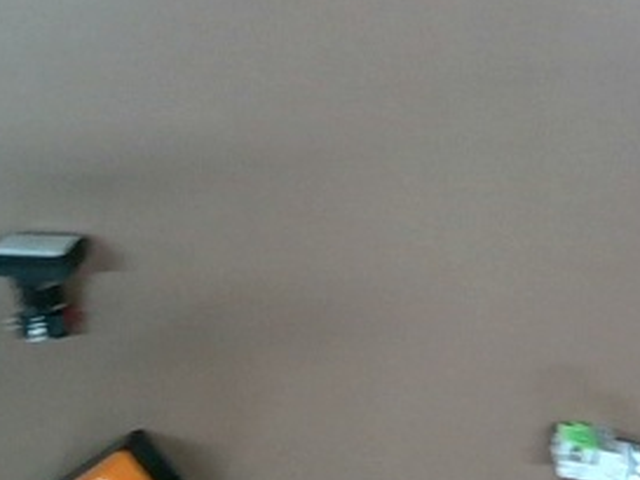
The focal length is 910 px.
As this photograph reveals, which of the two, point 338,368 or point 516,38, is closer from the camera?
point 516,38

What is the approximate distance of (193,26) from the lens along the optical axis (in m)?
0.54

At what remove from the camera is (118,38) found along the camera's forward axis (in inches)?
21.35

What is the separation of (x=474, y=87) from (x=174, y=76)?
174 millimetres

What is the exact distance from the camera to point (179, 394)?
1.939 feet

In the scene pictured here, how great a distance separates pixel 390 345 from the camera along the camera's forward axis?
1.853 feet

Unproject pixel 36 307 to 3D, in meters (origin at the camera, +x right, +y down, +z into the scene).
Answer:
(-0.162, 0.039, 0.570)

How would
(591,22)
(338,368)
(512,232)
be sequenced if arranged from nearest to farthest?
(591,22) → (512,232) → (338,368)

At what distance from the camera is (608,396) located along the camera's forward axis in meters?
0.55

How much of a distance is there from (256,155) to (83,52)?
11.4 cm

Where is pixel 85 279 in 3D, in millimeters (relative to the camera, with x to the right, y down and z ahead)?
(-138, 23, 581)

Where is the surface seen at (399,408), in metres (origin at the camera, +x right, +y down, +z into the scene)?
(0.051, 0.105, 0.574)

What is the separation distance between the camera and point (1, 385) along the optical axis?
605mm

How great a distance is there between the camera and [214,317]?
57.6 cm

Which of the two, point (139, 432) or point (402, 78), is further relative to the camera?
point (139, 432)

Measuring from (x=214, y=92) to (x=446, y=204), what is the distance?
0.493 feet

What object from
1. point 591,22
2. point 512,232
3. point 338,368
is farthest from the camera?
point 338,368

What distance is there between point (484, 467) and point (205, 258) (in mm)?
217

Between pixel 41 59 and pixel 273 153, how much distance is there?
14.2cm

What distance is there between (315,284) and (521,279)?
12.5 cm

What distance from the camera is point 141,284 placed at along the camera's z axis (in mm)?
577

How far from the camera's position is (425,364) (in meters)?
0.56

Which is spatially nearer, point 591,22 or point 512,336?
point 591,22
